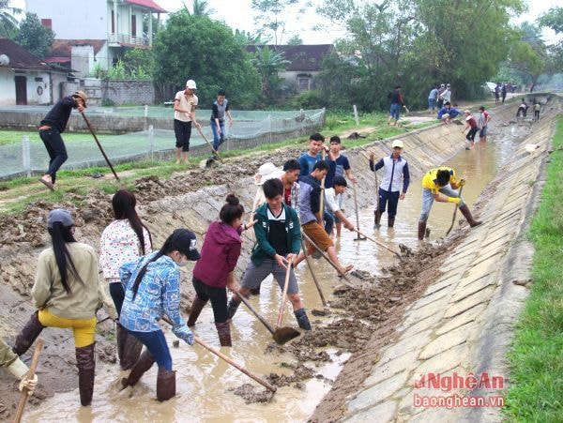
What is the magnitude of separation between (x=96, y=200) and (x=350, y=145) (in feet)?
38.6

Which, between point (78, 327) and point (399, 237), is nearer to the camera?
point (78, 327)

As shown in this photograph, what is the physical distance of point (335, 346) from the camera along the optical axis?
739 centimetres

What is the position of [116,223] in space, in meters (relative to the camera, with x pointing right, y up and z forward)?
(-1.53, -0.11, 6.18)

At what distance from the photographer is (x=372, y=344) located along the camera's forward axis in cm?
716

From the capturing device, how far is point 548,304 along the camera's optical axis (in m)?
5.13

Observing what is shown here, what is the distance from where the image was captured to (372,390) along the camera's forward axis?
5.45 m

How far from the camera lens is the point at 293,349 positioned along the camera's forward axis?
7.25 m

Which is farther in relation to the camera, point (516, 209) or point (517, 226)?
point (516, 209)

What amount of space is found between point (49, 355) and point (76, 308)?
1.31 metres

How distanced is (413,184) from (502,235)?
35.8 feet

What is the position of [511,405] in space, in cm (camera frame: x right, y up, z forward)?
(134, -113, 388)

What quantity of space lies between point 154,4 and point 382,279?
1856 inches

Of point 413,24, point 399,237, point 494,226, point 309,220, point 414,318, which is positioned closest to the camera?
point 414,318

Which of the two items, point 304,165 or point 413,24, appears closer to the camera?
point 304,165

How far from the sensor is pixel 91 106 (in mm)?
35344

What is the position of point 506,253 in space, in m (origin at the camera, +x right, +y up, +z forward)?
(2.56, -0.48, 7.59)

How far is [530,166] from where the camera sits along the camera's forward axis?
1688cm

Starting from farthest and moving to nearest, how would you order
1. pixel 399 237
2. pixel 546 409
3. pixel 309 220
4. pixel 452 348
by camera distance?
pixel 399 237
pixel 309 220
pixel 452 348
pixel 546 409

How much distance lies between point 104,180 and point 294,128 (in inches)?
500

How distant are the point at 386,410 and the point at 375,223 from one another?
350 inches

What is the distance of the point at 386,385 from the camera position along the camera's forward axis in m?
5.37

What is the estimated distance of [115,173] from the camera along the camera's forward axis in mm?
11664
